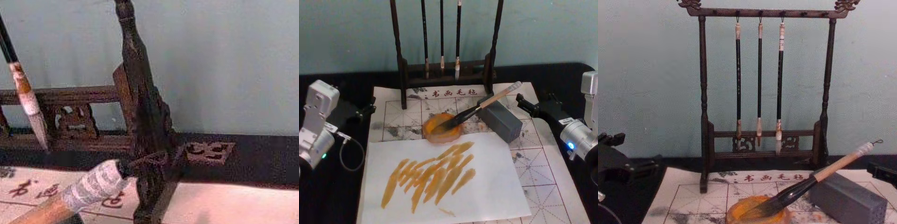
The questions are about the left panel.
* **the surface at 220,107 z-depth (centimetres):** 39.5
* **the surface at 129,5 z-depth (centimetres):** 25.6
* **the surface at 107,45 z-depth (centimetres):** 41.7
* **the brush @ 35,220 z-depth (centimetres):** 18.8
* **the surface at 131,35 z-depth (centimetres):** 26.3
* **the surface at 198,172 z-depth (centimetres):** 34.6
